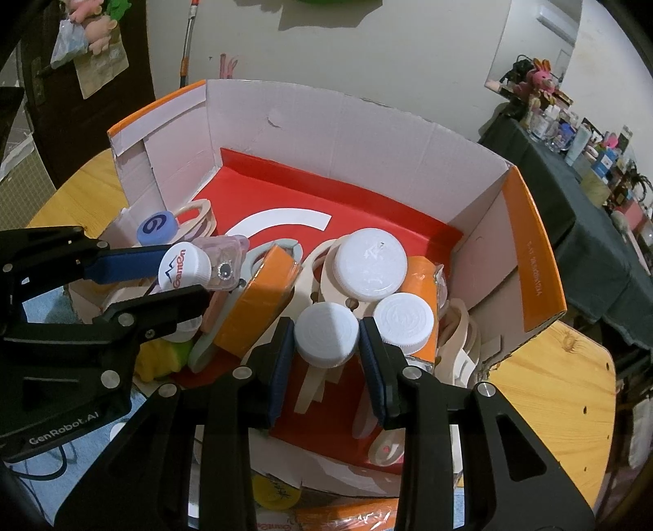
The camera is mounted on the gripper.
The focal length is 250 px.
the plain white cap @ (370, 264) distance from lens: 5 inches
